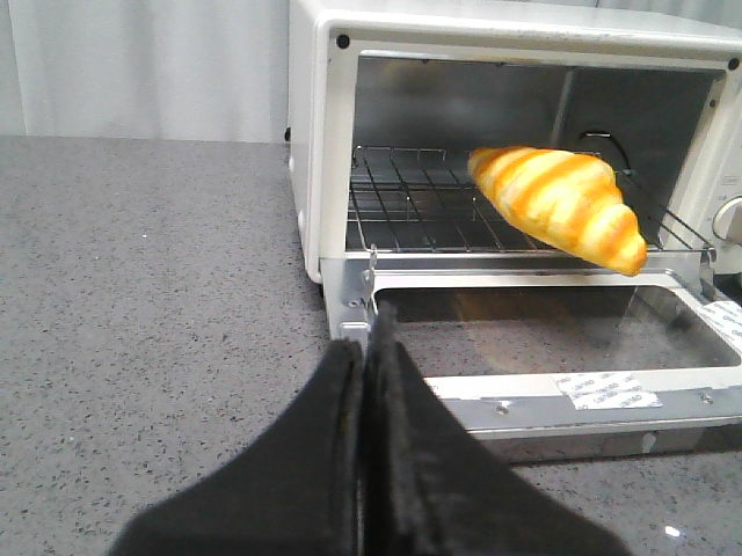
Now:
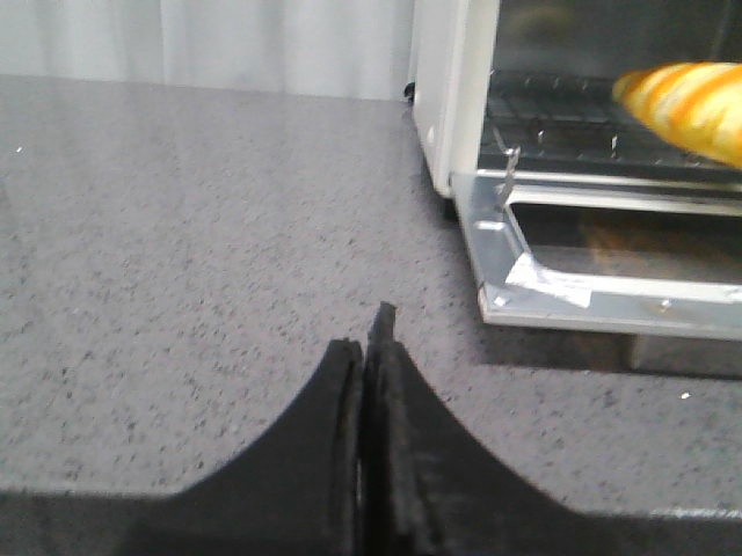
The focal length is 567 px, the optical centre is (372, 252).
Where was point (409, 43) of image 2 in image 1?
[286, 87]
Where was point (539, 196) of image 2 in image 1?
[402, 280]
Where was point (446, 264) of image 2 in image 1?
[318, 355]
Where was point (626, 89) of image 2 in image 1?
[477, 169]
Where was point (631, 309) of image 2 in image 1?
[474, 416]
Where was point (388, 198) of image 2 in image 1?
[265, 275]
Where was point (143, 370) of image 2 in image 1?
out of view
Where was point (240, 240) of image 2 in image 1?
[105, 348]
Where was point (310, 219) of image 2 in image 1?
[182, 311]
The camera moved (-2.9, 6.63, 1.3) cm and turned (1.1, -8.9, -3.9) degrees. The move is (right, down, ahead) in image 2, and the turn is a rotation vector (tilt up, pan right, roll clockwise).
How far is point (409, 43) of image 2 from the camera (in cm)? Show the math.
Same point in image 1: (286, 87)
Lens distortion: small
Corrected for the turn = (286, 87) rotated by (-1.1, 8.9, 3.9) degrees = (386, 98)
Disparity in y = 98 - 43 = 55 px
Pixels from centre = 98 - 252 = -154 px
Depth = (focal length * move down - pixels from centre * move ahead) / disparity = (567 * 6.63 - (-154) * 1.3) / 55 = (3759.21 - (-200.2)) / 55 = 3959.41 / 55 = 72.0 cm
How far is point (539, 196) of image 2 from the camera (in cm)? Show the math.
Same point in image 1: (402, 280)
Lens distortion: small
Corrected for the turn = (402, 280) rotated by (-1.1, 8.9, 3.9) degrees = (489, 297)
Disparity in y = 297 - 196 = 101 px
Pixels from centre = 297 - 252 = 45 px
Depth = (focal length * move down - pixels from centre * move ahead) / disparity = (567 * 6.63 - 45 * 1.3) / 101 = (3759.21 - 58.5) / 101 = 3700.71 / 101 = 36.6 cm
